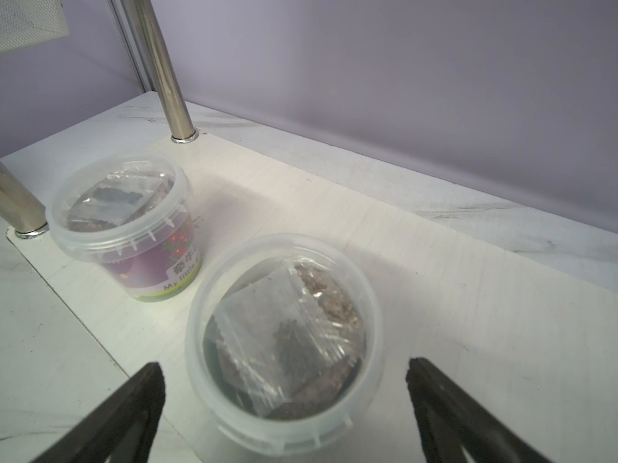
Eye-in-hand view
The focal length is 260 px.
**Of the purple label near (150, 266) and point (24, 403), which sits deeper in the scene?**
point (24, 403)

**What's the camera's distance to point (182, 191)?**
13.1 centimeters

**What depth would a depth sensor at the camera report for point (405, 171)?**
36.5 centimeters

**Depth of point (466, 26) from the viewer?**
28.3 centimeters

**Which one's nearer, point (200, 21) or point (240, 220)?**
point (240, 220)

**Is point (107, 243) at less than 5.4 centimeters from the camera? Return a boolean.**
false

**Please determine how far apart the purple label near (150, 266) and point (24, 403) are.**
16.0 centimeters

